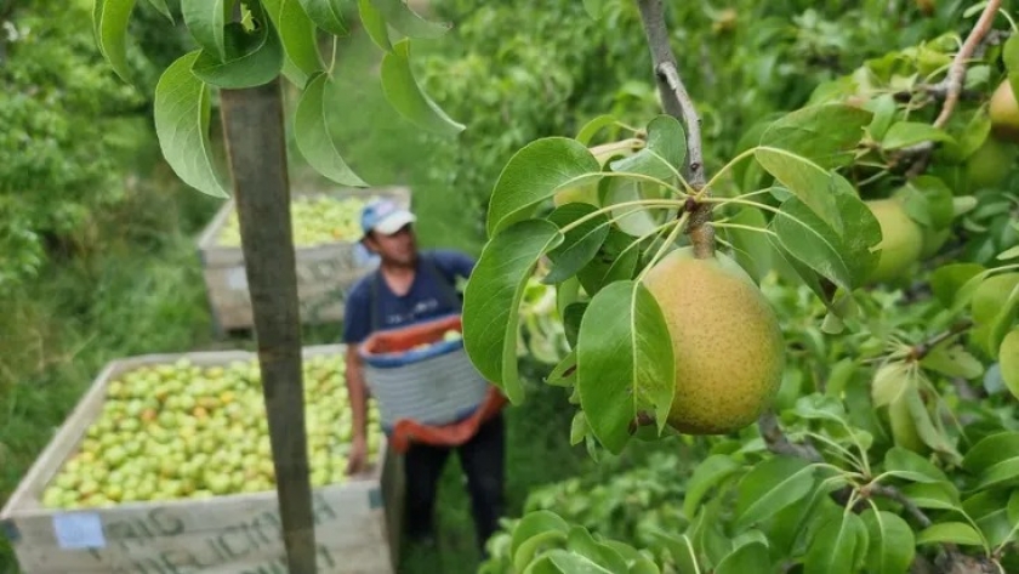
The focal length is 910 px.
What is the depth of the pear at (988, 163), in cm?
120.8
